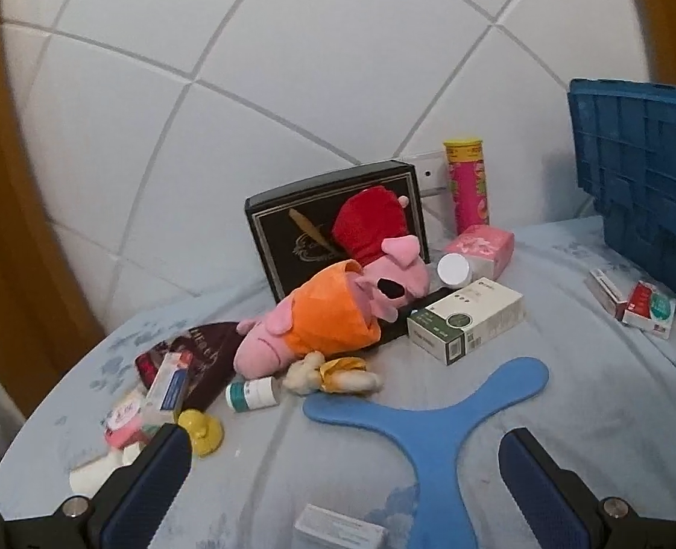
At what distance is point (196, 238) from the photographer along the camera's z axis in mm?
738

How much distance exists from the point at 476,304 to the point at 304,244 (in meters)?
0.280

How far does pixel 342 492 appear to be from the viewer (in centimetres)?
28.3

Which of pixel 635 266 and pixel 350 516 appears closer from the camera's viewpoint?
pixel 350 516

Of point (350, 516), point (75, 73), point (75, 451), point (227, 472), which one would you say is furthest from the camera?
point (75, 73)

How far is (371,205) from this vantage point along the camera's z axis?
20.31 inches

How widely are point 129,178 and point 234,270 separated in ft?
1.022

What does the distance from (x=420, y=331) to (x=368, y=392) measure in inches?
3.89

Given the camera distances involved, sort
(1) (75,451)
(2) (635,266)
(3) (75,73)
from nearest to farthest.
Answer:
(1) (75,451) → (2) (635,266) → (3) (75,73)

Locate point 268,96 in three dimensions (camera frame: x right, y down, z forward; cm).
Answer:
(-12.9, -33.6, 63.1)

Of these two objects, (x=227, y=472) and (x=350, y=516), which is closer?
(x=350, y=516)

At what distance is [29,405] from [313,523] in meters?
0.969

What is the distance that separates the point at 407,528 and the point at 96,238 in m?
0.829

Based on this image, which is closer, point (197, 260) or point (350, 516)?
point (350, 516)

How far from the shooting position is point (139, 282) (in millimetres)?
770

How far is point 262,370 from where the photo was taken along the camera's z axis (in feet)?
1.361

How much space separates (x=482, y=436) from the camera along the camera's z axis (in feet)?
0.982

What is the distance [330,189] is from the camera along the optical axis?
563mm

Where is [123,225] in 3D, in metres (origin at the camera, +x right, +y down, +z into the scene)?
(-0.466, -0.120, 0.713)

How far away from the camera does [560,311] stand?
43.3 centimetres

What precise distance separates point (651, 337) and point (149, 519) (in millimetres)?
511

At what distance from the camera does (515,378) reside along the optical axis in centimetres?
34.4

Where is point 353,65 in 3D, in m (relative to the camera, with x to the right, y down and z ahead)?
(0.027, -0.392, 0.612)
